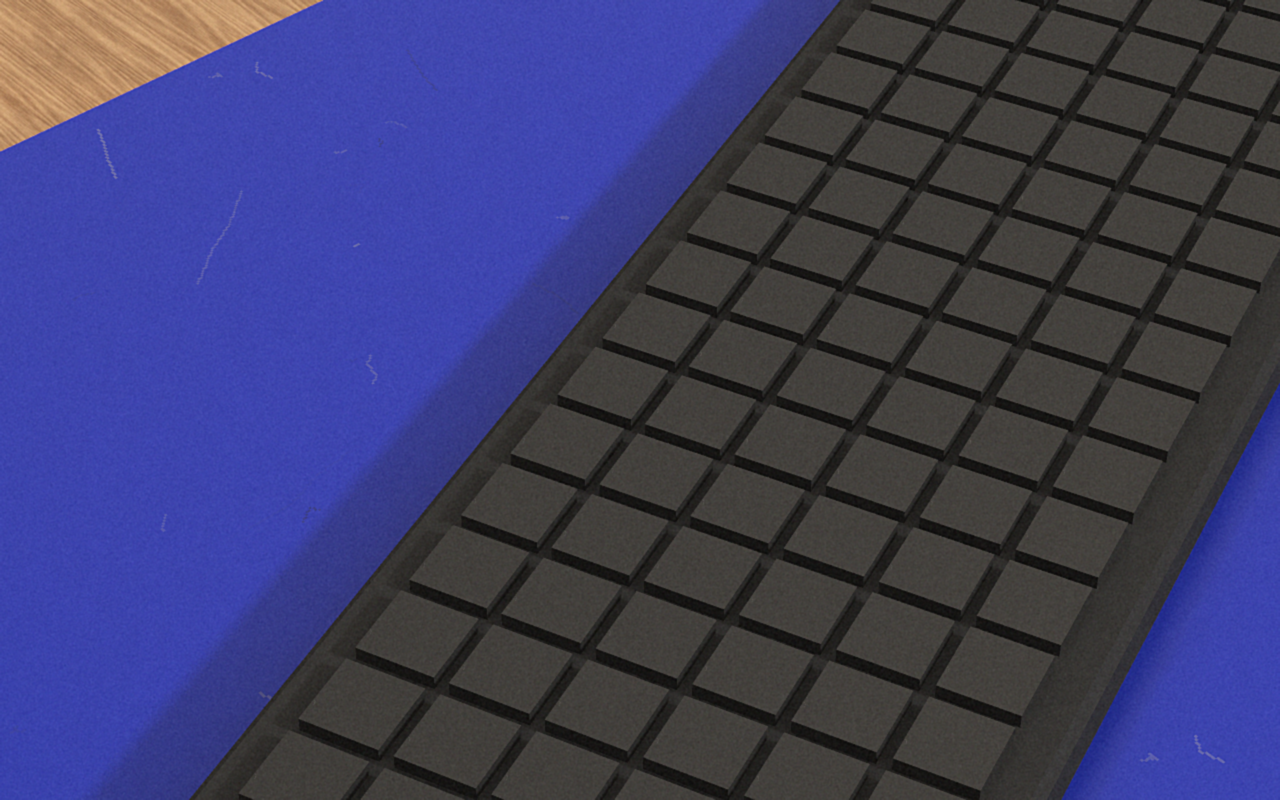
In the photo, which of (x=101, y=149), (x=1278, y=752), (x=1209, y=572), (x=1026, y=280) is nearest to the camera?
(x=1278, y=752)

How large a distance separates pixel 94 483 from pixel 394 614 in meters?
0.084

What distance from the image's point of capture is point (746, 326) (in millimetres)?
593

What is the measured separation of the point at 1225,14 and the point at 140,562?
0.282 meters

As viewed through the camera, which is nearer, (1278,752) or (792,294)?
(1278,752)

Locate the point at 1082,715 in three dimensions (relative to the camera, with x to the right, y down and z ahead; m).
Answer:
(0.077, 0.055, 0.516)

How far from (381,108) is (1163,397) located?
200 mm

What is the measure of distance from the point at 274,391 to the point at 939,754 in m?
0.169

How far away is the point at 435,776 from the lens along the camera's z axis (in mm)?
501

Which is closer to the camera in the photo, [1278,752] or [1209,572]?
[1278,752]

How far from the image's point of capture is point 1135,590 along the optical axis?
1.764 feet

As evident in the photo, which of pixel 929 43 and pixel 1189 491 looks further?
pixel 929 43

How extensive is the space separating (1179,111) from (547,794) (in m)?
0.236

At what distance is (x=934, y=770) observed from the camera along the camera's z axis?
50.1 centimetres

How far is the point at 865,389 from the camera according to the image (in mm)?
575

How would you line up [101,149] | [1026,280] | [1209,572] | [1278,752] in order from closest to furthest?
[1278,752], [1209,572], [1026,280], [101,149]

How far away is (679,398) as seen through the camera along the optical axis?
573mm

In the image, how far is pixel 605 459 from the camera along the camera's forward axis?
0.562 m

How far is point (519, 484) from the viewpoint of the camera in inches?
21.82

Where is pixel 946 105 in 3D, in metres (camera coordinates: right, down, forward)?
(0.067, -0.064, 0.645)

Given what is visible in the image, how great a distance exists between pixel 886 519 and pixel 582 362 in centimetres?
7.5

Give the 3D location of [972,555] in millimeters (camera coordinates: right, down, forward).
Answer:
(61, 28, 540)

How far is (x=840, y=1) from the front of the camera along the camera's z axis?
68.3cm
